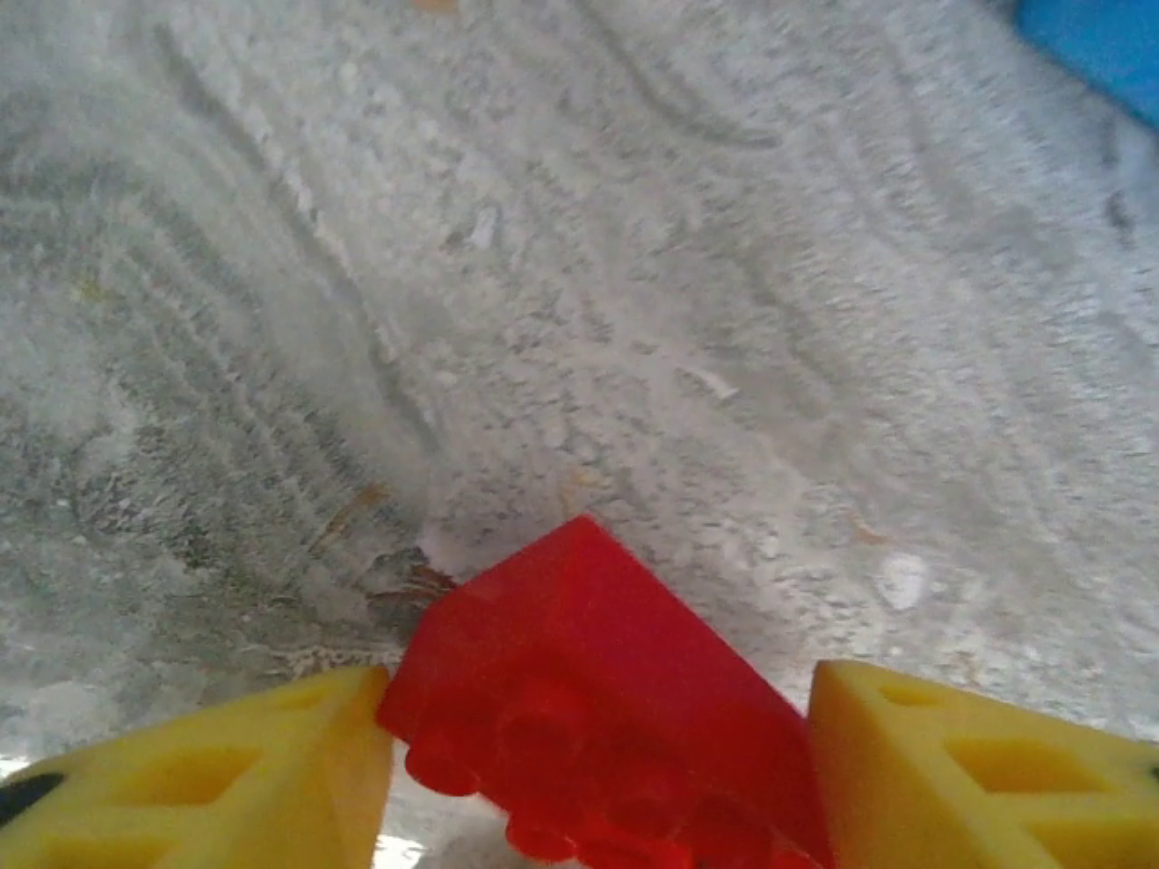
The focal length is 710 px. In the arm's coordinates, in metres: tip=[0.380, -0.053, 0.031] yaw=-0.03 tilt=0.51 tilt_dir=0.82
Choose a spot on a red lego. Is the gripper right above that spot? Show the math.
Red lego: pixel (598, 697)
Spot straight below the gripper: (598, 702)
Gap right in the image ≈ -0.005 m
Gap up in the image ≈ 0.008 m
Image right, in the arm's axes = (cos(yaw), sin(yaw)) = (cos(-0.03), sin(-0.03)) = (1.000, -0.030)
Image up, in the arm's axes = (-sin(yaw), cos(yaw)) = (0.030, 1.000)
Move = gap right × image right + gap up × image up = -0.005 × (1.000, -0.030) + 0.008 × (0.030, 1.000) = (-0.005, 0.008) m
Goal = tip + move = (0.380, -0.053) + (-0.005, 0.008) = (0.375, -0.045) m
Length of the move = √((-0.005)² + 0.008²) = 0.009 m
Lined up (within 0.02 m)? 0.009 < 0.02, so yes
